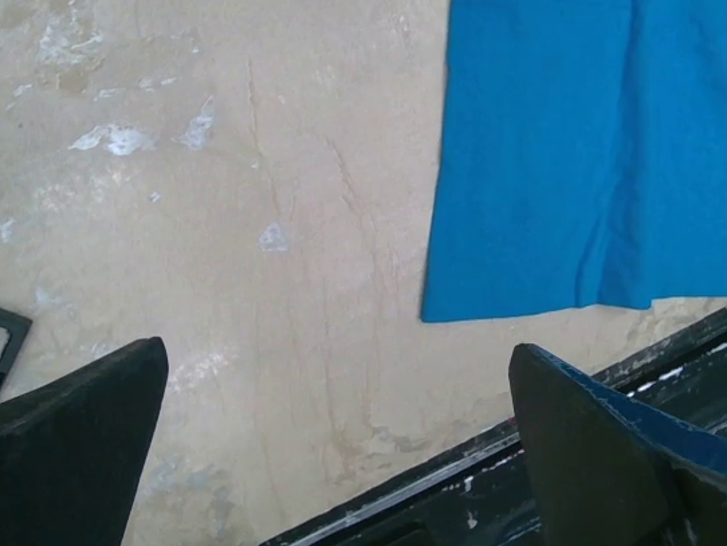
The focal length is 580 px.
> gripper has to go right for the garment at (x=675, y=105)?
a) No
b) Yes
b)
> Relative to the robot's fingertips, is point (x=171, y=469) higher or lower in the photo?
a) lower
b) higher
a)
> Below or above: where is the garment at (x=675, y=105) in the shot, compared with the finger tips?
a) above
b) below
a)
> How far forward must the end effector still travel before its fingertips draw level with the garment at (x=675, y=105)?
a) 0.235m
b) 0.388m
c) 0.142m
a)
